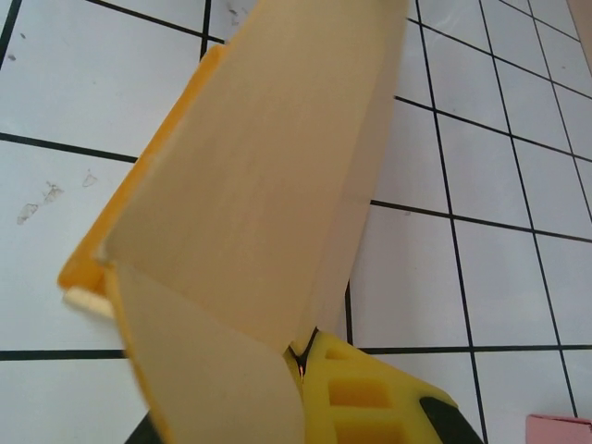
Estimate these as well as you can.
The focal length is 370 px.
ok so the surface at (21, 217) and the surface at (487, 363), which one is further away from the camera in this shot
the surface at (487, 363)

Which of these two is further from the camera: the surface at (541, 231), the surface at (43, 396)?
the surface at (541, 231)

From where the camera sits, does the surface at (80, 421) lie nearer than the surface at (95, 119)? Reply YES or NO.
YES

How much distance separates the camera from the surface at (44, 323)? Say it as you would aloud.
sixteen centimetres

